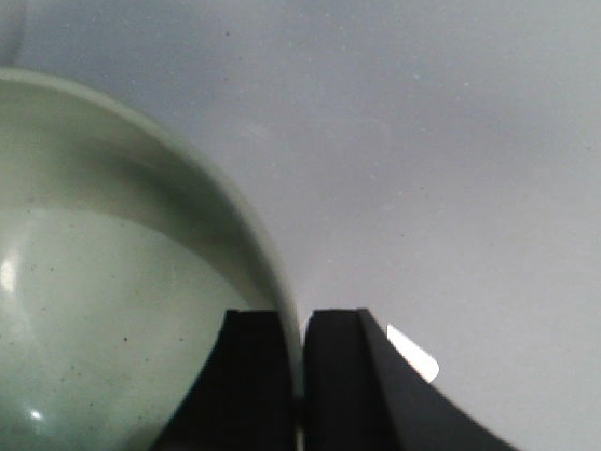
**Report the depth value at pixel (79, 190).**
The depth is 154mm.

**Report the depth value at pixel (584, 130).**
The depth is 171mm.

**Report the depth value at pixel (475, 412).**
The depth is 188mm.

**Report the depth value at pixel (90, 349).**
The depth is 161mm.

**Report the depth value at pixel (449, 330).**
The depth is 184mm.

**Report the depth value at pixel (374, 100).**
The depth is 174mm.

